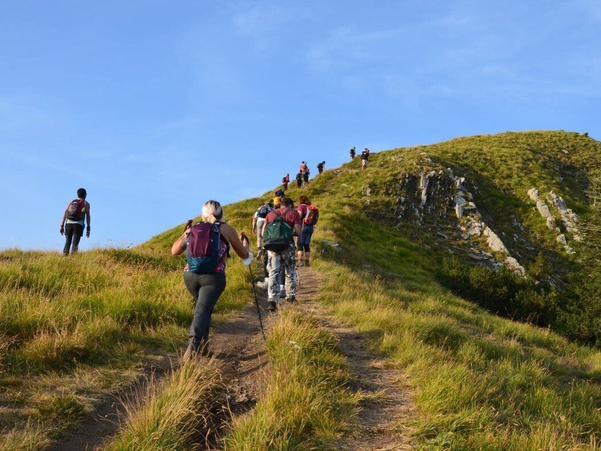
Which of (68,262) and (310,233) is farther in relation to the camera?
(310,233)

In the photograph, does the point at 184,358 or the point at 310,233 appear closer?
the point at 184,358

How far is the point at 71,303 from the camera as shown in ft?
23.6

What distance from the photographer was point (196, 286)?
19.0 feet

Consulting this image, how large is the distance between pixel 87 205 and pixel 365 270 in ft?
33.1

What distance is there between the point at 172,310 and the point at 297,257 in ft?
26.4

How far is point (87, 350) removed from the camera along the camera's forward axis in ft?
18.3

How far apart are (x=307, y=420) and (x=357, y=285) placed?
27.6 ft

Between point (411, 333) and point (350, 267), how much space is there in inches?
389

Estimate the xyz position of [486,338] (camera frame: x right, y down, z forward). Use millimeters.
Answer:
(4287, 2608, 10031)

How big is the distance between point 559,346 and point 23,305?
41.8 ft

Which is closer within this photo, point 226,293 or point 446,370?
point 446,370

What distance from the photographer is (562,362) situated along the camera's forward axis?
10.00m

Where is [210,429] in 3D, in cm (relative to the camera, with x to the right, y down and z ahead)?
(-85, 193, 416)

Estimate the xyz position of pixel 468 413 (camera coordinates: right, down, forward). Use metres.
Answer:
(1.68, 1.88, 4.35)

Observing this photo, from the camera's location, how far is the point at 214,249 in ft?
18.5

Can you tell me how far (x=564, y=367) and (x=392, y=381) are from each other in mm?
6116

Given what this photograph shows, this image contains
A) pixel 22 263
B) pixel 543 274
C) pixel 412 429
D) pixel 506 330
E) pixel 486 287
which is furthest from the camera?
pixel 543 274

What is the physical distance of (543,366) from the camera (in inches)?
334

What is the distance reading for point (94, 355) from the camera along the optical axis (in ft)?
18.3

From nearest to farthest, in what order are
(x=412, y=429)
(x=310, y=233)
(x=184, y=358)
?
(x=412, y=429), (x=184, y=358), (x=310, y=233)

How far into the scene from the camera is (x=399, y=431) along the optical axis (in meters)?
4.25

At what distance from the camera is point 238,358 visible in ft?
20.6
